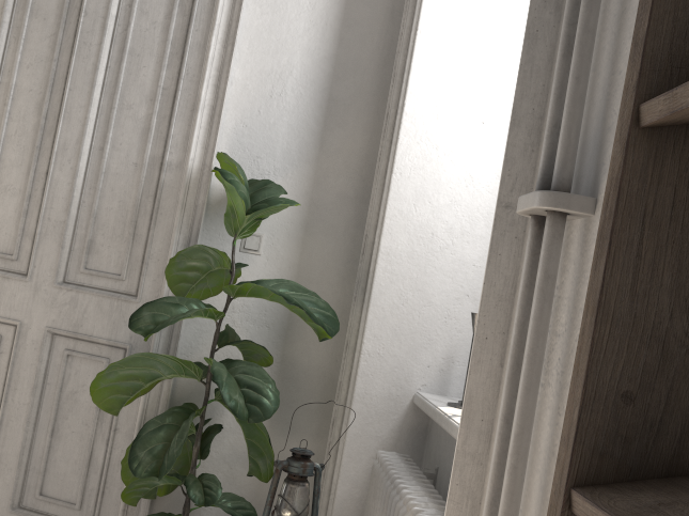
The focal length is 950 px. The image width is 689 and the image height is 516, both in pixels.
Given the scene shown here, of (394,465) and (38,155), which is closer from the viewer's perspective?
(394,465)

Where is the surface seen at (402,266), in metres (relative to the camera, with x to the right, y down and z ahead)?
(0.19, 0.03, 3.17)

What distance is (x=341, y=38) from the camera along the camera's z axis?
11.6ft

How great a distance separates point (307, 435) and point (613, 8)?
2645 millimetres

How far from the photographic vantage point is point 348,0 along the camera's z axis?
3547mm

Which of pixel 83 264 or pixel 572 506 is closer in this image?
pixel 572 506

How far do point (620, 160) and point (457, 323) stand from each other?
2.57m

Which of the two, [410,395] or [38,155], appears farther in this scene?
[38,155]

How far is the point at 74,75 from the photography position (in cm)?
369

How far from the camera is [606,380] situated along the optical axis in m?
0.62

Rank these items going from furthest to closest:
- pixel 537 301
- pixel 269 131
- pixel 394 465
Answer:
pixel 269 131 → pixel 394 465 → pixel 537 301

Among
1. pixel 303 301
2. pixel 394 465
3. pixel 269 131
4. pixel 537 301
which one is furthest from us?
pixel 269 131

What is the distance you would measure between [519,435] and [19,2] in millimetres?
3424

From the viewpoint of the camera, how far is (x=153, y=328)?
2.95 metres

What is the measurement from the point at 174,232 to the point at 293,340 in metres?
0.59

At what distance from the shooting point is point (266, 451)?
317 centimetres

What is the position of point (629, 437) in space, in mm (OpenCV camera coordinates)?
(188, 118, 625)

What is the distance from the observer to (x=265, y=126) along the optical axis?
3.51m

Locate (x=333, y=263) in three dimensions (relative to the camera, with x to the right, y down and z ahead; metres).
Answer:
(-0.04, 0.02, 3.52)

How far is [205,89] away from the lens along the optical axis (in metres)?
3.49

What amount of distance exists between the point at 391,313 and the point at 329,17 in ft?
3.85

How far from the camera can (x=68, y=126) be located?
3.68 metres

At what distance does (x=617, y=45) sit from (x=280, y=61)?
8.55ft
